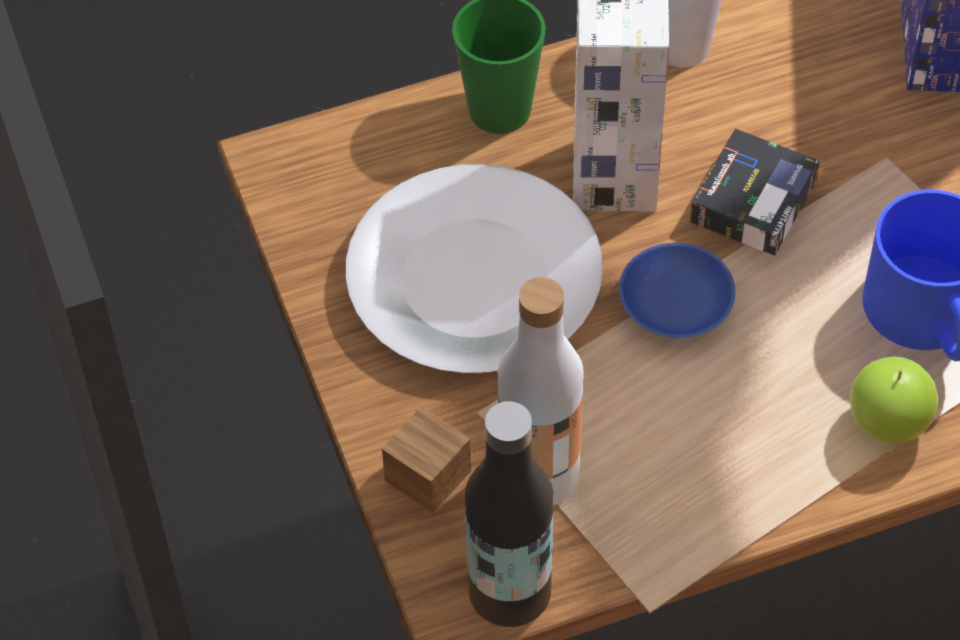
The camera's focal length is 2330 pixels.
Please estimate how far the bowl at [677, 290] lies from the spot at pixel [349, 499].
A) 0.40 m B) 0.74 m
B)
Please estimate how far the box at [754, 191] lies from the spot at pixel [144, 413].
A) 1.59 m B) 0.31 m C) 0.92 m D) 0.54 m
C)
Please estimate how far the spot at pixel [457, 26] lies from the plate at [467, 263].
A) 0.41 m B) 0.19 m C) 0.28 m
B)
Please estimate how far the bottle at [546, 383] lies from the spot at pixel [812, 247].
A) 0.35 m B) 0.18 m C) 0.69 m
A)
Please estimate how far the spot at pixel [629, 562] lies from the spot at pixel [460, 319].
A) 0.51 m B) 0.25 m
B)
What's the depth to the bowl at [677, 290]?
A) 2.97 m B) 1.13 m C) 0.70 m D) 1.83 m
D)
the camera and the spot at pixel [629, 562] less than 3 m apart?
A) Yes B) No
A)
